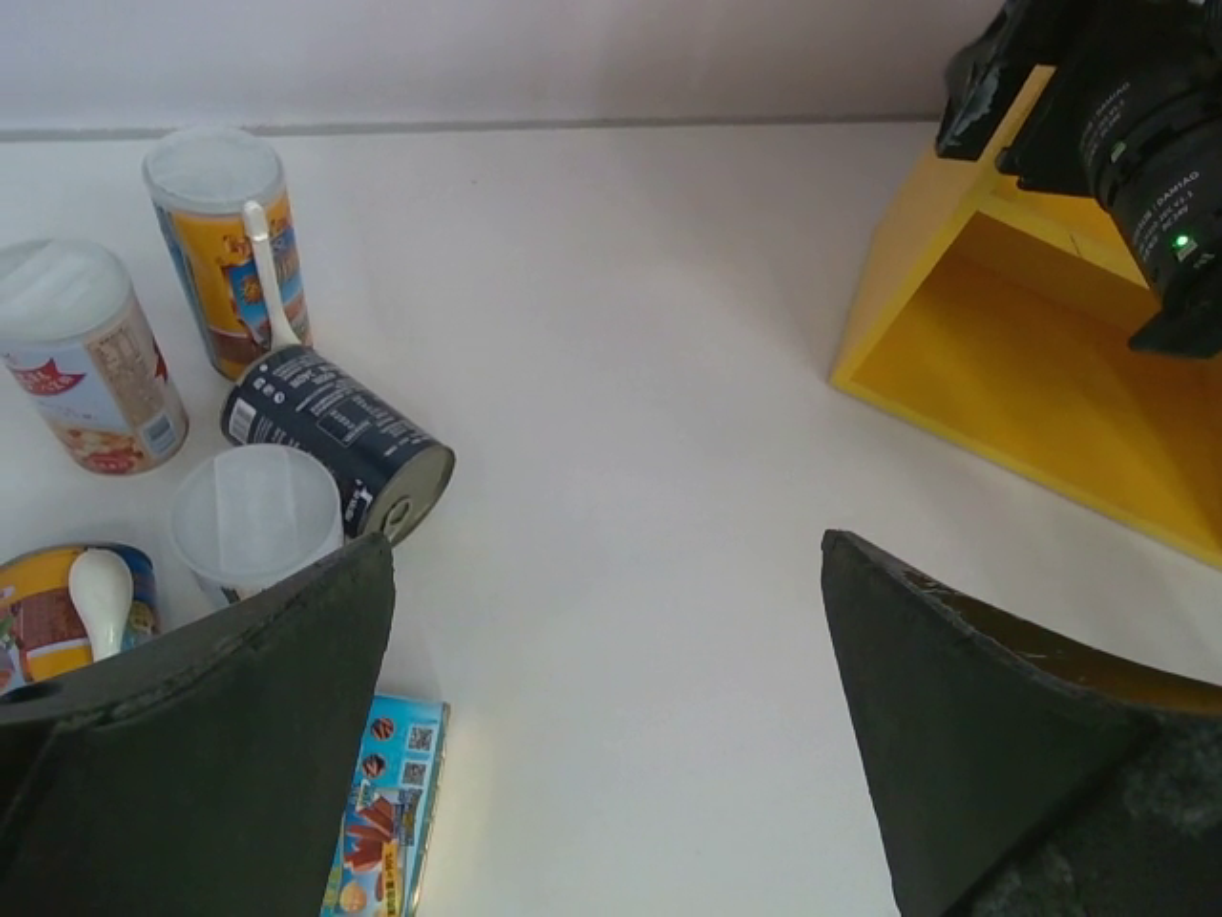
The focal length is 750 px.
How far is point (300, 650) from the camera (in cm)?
10.5
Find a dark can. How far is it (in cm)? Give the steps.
Pixel: (294, 400)
Opposite edges: (241, 374), (426, 513)
Size in the image = √((426 - 241)² + (513 - 374)²) = 231 px
Real size ≈ 12.5 cm
Depth = focal length × real size / size in the image = 750 × 12.5 / 231 = 40.6 cm
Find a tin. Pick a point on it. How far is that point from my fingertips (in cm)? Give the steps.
Where the fingertips would meet: at (605, 552), depth ≈ 14.9 cm
Tin: at (79, 344), depth ≈ 34.1 cm
Ahead = object depth - fingertip depth = 34.1 - 14.9 = 19.2 cm
Right of the fingertips ≈ -24.8 cm
Down from the fingertips ≈ -7.2 cm
Distance = √(ahead² + right² + down²) = √(19.2² + (-24.8)² + (-7.2)²) = 32.2 cm
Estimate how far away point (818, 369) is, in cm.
59.6
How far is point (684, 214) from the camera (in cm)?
66.7
